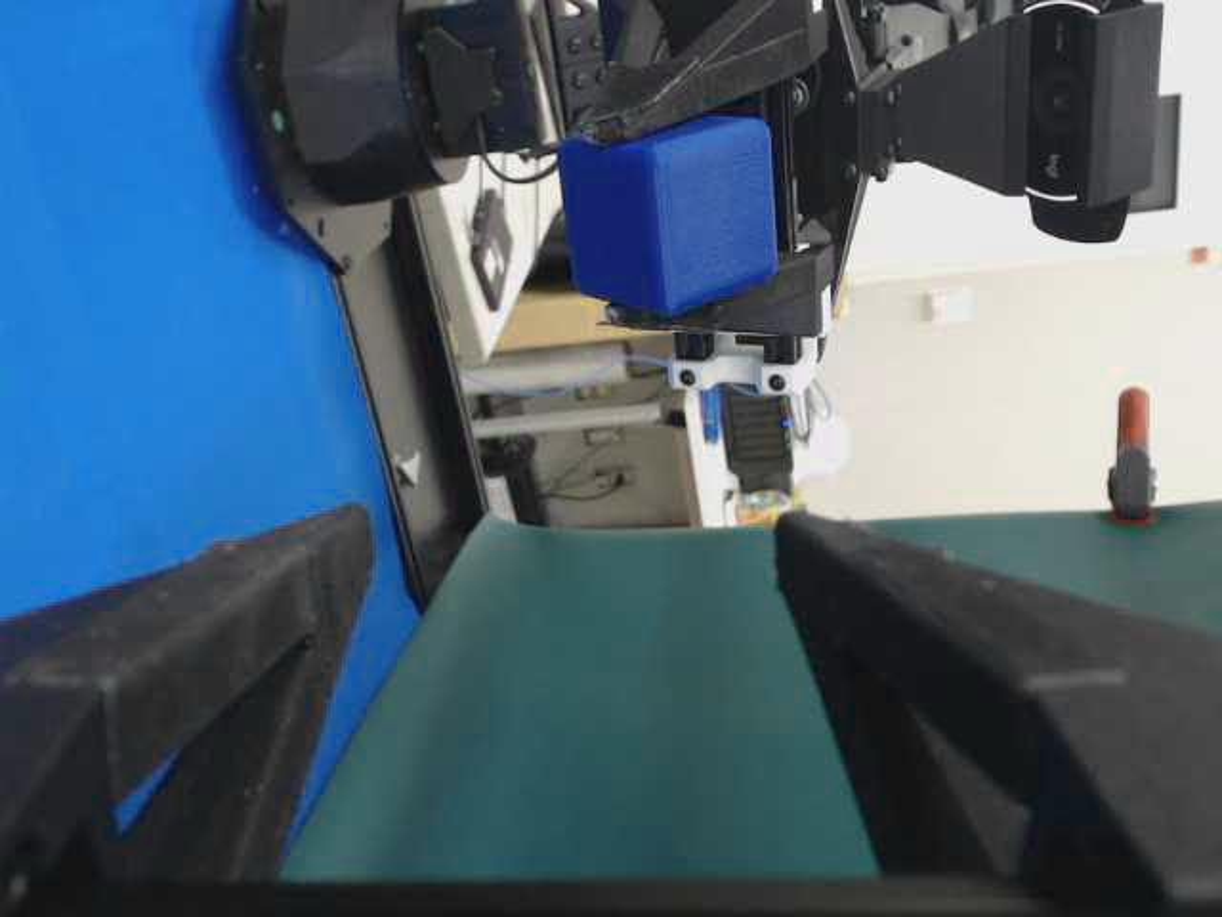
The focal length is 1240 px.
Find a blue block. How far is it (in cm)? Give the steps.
Position in the image: (669, 211)
Edges: (567, 229), (774, 208)
Apparent size = √((774 − 567)² + (229 − 208)²) = 208 px
True size ≈ 5.2 cm
Distance = focal length × true size ÷ apparent size = 1240 × 5.2 ÷ 208 = 31.0 cm
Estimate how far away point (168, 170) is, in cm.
62.1
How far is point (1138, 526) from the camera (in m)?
0.87
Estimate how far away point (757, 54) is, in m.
0.32
